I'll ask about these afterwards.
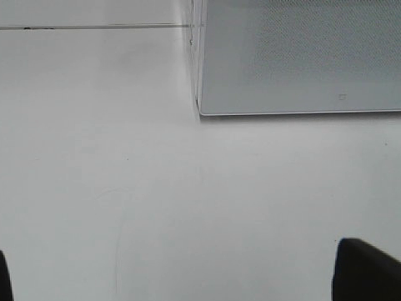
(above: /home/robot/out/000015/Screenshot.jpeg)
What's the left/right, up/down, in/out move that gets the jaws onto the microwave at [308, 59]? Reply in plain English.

The TCP reaches the microwave at [308, 59] after a tool-frame translation of 163mm to the right, 34mm up and 397mm forward.

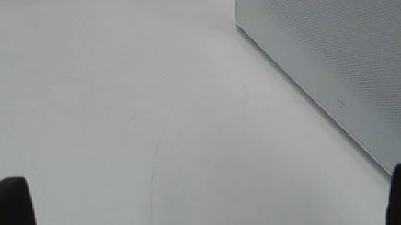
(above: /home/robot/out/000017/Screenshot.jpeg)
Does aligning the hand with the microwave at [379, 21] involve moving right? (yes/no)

Yes.

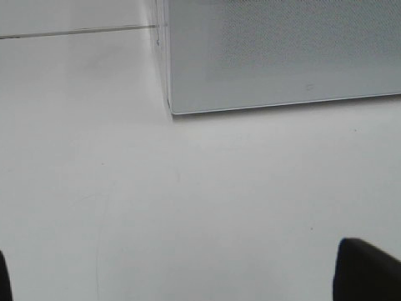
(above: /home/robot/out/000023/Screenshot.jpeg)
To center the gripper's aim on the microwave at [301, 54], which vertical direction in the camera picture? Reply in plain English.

To line up on the microwave at [301, 54], the camera view shows the gripper should go up.

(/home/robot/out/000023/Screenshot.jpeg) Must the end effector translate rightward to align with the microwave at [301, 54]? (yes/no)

Yes.

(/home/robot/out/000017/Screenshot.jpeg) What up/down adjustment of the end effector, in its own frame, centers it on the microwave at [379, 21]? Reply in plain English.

The up/down offset of the microwave at [379, 21] from the tool axis, in the gripper frame, is 7mm up.

